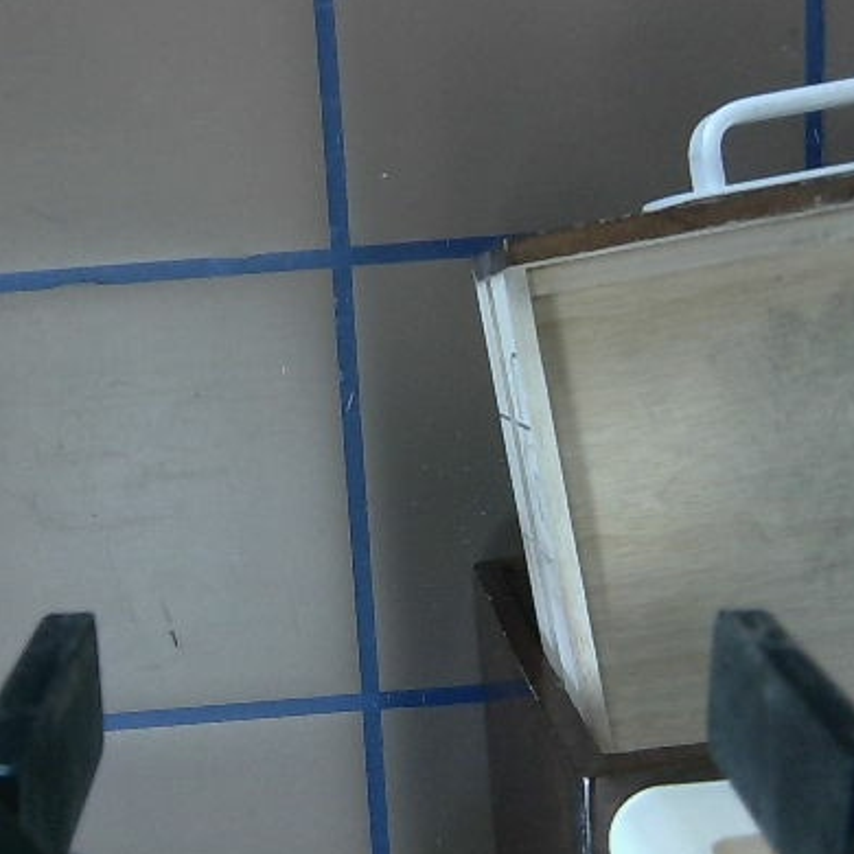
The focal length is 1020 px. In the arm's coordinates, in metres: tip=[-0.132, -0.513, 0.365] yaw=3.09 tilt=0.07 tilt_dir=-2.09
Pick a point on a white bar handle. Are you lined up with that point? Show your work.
White bar handle: pixel (714, 167)
Spot straight below the gripper: (346, 348)
Offset right in the image: about 0.130 m
Offset up in the image: about 0.080 m
Image right, in the arm's axes = (cos(yaw), sin(yaw)) = (cos(3.09), sin(3.09)) = (-0.999, 0.052)
Image up, in the arm's axes = (-sin(yaw), cos(yaw)) = (-0.052, -0.999)
Move = offset right * image right + offset up * image up = 0.130 * (-0.999, 0.052) + 0.080 * (-0.052, -0.999) = (-0.134, -0.073) m
Target = tip + move = (-0.132, -0.513) + (-0.134, -0.073) = (-0.266, -0.586) m
Length of the move = sqrt((-0.134)^2 + (-0.073)^2) = 0.153 m
Lined up (within 0.02 m)? 0.153 >= 0.02, so no
